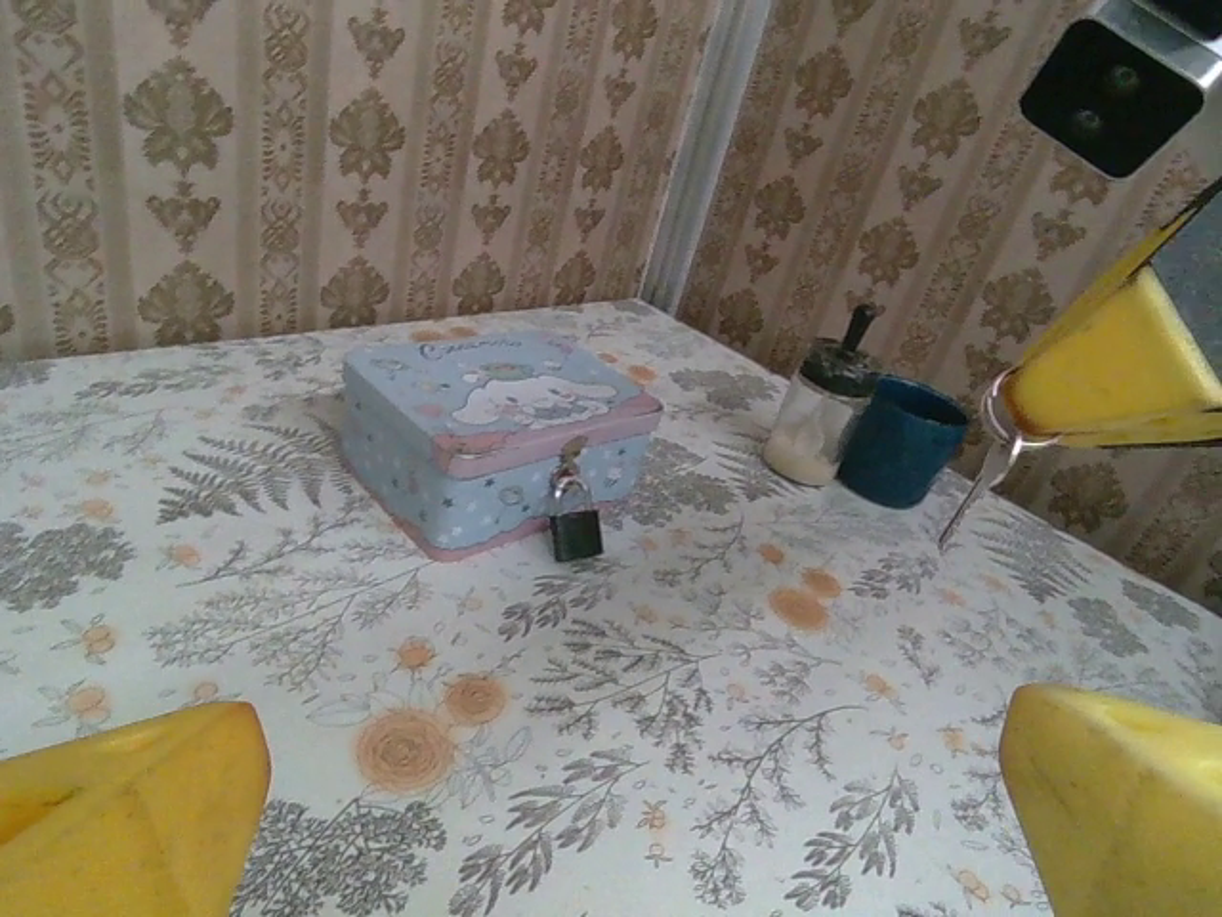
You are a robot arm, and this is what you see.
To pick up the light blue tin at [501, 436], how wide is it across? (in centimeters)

about 20 cm

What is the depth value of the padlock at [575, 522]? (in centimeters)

about 45 cm

